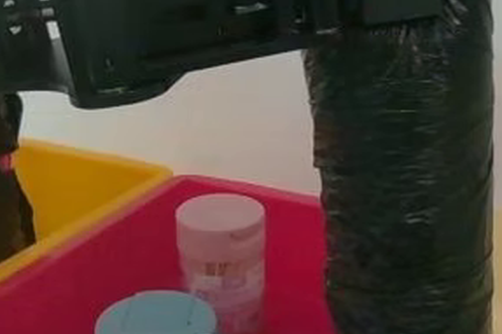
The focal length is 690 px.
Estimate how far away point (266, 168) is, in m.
0.57
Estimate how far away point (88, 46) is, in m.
0.12
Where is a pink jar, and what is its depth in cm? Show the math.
Location: (223, 233)
Endpoints: (182, 270), (263, 270)
Apparent size = 263 - 182 = 81 px
Real size ≈ 4.5 cm
Distance = focal length · real size / apparent size = 690 · 4.5 / 81 = 38.3 cm
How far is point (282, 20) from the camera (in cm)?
13.0
